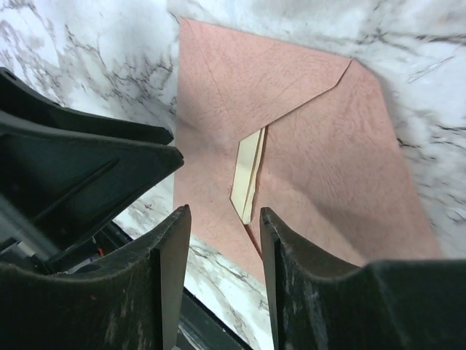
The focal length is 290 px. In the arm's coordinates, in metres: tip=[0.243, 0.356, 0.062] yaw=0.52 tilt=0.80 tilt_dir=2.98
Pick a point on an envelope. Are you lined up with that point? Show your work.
Envelope: at (285, 130)
Going straight down, the gripper lands at: (267, 187)
Offset right in the picture: about 0.012 m
Offset up in the picture: about 0.038 m
Picture right, in the arm's axes = (cos(yaw), sin(yaw)) = (cos(0.52), sin(0.52)) = (0.868, 0.497)
Picture up, in the arm's axes = (-sin(yaw), cos(yaw)) = (-0.497, 0.868)
Move = offset right * picture right + offset up * picture up = 0.012 * (0.868, 0.497) + 0.038 * (-0.497, 0.868) = (-0.008, 0.039) m
Target = tip + move = (0.243, 0.356) + (-0.008, 0.039) = (0.235, 0.395) m
Distance to move = sqrt((-0.008)^2 + 0.039^2) = 0.040 m
Lined up (within 0.02 m)? 0.040 >= 0.02, so no
